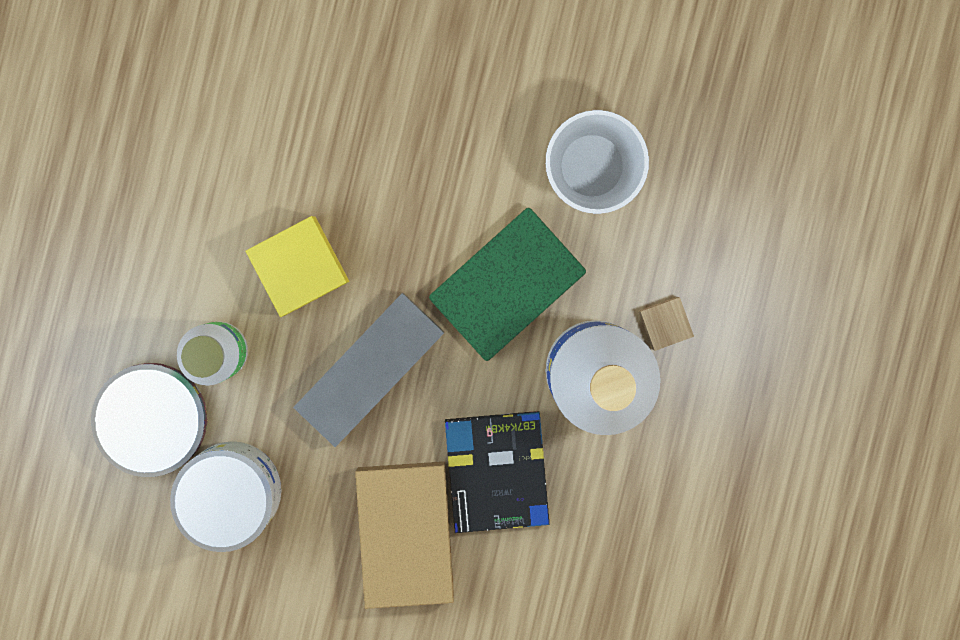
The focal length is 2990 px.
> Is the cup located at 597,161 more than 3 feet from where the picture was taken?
Yes.
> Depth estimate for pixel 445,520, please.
About 7.3 feet.
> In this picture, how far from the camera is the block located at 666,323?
About 7.4 feet.
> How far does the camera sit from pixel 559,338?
About 7.4 feet.
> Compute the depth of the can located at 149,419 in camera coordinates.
About 7.4 feet.
